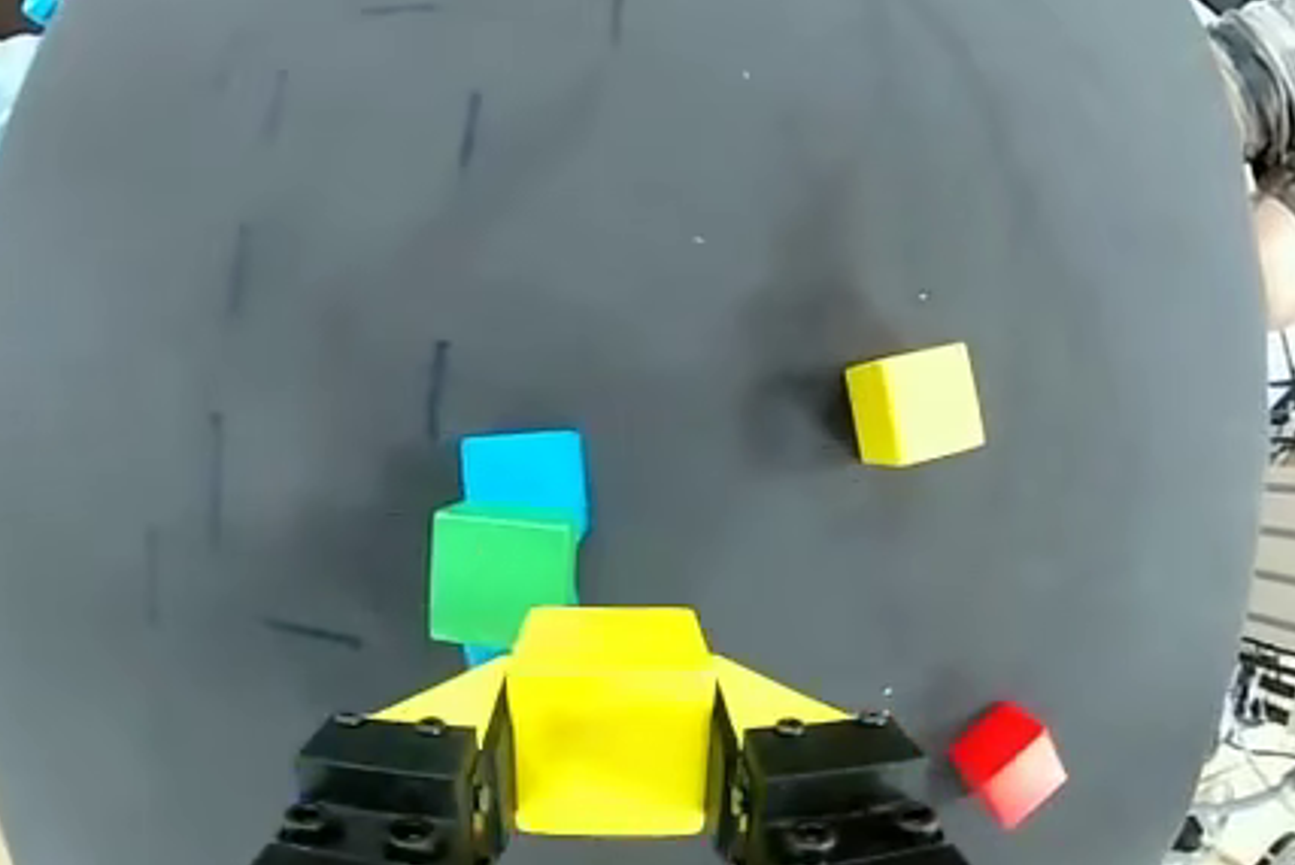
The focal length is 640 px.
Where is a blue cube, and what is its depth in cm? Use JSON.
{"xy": [529, 468], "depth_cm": 16.8}
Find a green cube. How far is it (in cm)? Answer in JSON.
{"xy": [501, 559], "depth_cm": 13.9}
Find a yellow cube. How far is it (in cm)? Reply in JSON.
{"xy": [914, 402], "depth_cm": 16.3}
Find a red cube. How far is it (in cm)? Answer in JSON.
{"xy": [1008, 760], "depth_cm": 15.9}
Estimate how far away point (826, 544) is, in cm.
19.2
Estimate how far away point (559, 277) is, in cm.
19.8
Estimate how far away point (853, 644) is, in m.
0.19
